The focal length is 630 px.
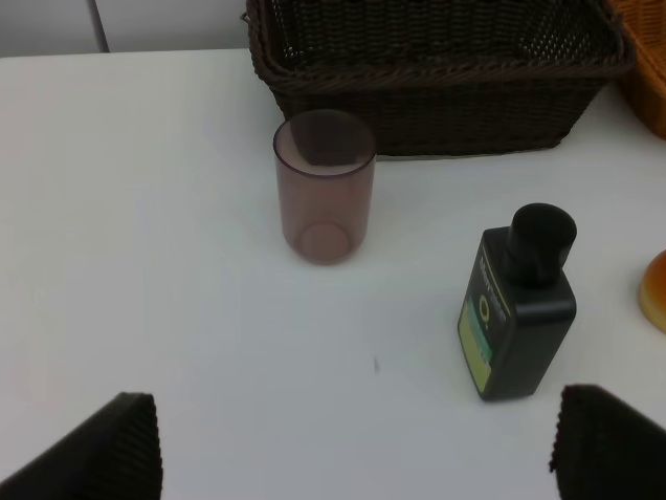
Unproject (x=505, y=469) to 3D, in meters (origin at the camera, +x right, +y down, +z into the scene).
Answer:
(0.102, 0.130, 0.377)

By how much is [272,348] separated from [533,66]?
277 millimetres

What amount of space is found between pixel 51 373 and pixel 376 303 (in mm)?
218

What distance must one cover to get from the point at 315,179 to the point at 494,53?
1.069 ft

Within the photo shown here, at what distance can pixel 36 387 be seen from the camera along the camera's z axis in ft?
1.321

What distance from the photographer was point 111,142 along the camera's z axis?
1.807ft

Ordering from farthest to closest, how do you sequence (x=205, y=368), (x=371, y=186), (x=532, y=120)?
(x=532, y=120), (x=371, y=186), (x=205, y=368)

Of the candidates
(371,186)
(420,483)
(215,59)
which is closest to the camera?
(420,483)

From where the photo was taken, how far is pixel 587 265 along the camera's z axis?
48.0 centimetres

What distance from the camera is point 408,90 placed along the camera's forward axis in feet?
1.546

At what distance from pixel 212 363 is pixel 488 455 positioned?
0.600 feet

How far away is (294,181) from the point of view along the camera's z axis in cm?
40.5

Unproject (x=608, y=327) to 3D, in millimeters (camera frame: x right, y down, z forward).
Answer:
(192, 54, 444)

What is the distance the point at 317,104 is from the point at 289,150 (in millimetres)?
70

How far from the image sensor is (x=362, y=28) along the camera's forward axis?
0.608 metres

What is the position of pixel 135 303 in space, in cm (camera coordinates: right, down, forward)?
(-13.7, 3.7, 44.5)

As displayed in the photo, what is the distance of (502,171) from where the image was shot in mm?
543

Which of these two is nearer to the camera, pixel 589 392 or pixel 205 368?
pixel 589 392

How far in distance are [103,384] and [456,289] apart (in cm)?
24.8

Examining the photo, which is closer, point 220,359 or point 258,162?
point 220,359

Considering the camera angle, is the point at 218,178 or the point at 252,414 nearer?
the point at 252,414

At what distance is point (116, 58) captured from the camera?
24.74 inches

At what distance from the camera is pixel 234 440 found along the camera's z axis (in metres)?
0.384
